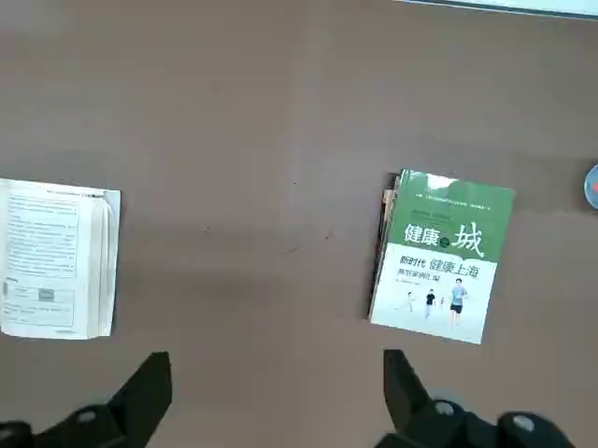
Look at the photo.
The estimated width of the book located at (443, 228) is 0.178 m.
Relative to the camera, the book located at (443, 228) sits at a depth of 0.541 m.
